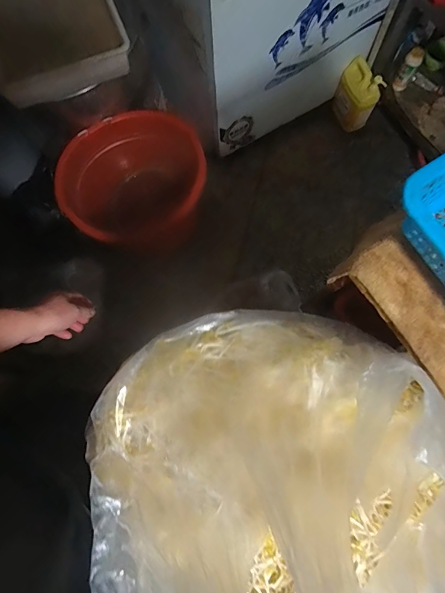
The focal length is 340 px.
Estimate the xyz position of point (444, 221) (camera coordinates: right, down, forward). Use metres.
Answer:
(0.227, -0.077, 0.351)

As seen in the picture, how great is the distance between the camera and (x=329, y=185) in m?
1.519

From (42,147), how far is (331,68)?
1.109m

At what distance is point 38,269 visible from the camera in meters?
1.335

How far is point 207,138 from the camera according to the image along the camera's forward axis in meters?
1.327

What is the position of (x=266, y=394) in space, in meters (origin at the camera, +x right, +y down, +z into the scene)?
(0.054, 0.121, 0.422)

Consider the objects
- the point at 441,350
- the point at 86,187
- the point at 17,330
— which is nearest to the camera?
the point at 441,350

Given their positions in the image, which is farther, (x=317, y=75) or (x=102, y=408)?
(x=317, y=75)

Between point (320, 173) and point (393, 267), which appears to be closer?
point (393, 267)

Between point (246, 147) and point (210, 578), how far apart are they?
1430 millimetres

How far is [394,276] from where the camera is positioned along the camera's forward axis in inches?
13.54

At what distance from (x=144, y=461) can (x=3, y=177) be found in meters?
1.237

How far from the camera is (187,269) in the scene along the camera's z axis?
158.4 centimetres

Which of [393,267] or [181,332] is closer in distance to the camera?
[393,267]

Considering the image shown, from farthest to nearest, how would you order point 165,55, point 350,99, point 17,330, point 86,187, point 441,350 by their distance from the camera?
point 350,99
point 86,187
point 165,55
point 17,330
point 441,350

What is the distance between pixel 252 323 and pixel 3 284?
3.984ft

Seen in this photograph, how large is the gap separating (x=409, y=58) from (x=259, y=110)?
54.8 cm

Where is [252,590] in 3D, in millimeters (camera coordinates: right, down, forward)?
(40, 394, 458)

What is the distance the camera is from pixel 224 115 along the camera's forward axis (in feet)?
3.979

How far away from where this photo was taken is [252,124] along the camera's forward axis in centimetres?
134.3

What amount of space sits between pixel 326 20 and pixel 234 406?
4.059ft

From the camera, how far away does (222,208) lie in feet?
4.927

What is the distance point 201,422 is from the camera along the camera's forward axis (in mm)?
436
